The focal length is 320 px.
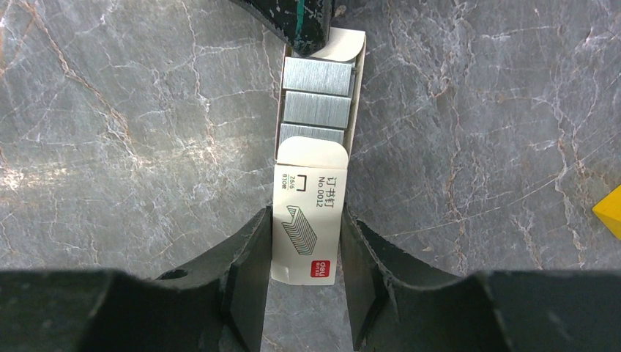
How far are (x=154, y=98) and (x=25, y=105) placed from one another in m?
0.057

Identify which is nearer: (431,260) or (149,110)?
(149,110)

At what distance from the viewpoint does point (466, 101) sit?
14.1 cm

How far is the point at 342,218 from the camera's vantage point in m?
0.133

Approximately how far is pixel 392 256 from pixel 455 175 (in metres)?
0.081

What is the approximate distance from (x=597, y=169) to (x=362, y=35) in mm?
131

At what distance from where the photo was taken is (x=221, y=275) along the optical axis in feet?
0.232

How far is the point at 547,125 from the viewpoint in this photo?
144 millimetres

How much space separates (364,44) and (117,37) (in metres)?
0.102

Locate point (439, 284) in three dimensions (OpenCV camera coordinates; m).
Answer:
(0.027, 0.022, 0.066)

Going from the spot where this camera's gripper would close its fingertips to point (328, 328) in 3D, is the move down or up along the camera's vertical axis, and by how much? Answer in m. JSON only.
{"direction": "down", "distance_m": 0.066}

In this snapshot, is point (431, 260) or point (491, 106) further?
point (431, 260)

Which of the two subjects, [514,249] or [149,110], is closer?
[149,110]

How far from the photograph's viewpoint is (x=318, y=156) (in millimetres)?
130

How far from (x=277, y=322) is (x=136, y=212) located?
0.092 m

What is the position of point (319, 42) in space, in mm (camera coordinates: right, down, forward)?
(4, -49, 114)

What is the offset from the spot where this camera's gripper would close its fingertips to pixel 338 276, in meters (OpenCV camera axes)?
(0.017, 0.035, 0.014)

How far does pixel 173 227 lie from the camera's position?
0.155 m

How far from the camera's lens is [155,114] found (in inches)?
5.51

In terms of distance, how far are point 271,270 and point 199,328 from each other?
8.7 centimetres

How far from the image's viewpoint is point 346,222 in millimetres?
122

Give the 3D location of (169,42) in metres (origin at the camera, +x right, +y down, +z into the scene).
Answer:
(-0.059, -0.057, 0.132)

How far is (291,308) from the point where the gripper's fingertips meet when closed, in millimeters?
57

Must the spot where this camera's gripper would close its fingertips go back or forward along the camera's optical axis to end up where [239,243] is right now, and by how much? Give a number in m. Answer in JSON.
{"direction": "back", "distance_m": 0.052}

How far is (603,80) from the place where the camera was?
139 millimetres
